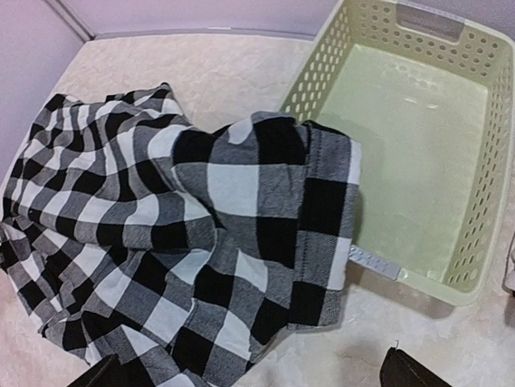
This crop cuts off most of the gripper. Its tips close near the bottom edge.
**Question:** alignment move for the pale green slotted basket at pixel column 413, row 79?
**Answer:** Roughly 200 millimetres to the right and 107 millimetres up.

